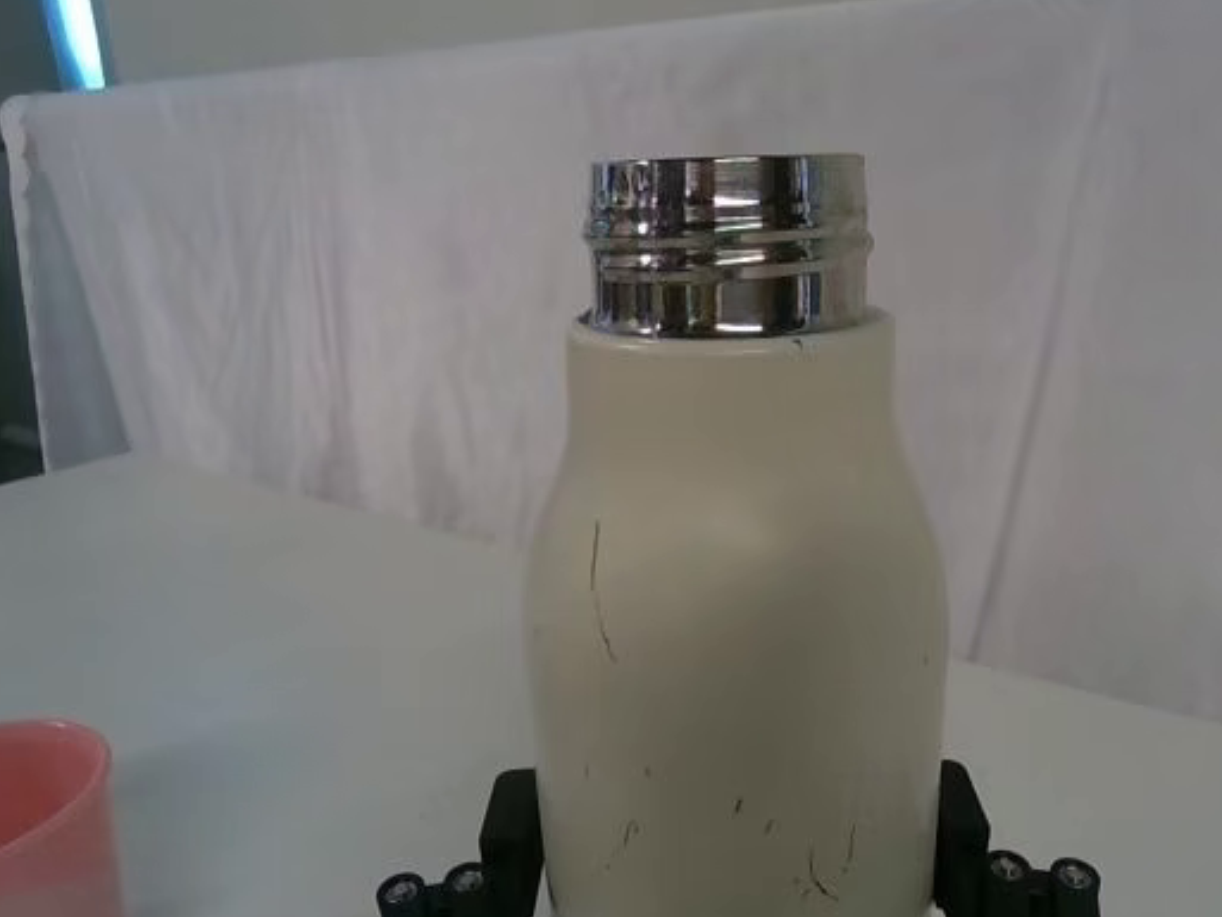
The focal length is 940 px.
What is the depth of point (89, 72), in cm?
114.9
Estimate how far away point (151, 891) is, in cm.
30.9
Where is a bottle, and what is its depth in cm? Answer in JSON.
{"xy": [737, 594], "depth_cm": 11.9}
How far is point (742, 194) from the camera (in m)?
0.11
